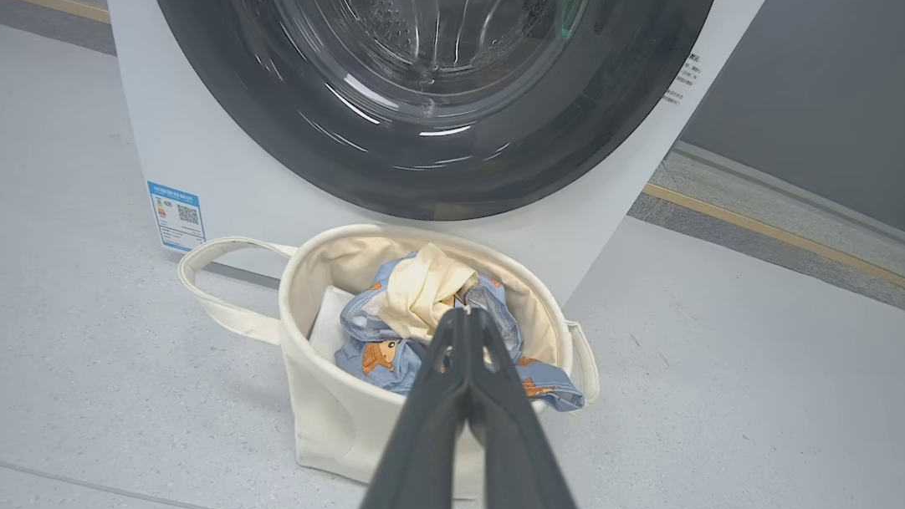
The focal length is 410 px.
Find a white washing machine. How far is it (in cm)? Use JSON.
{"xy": [468, 110], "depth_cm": 43.7}
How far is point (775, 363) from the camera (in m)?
0.916
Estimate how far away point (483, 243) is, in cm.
54.7
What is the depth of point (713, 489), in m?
0.622
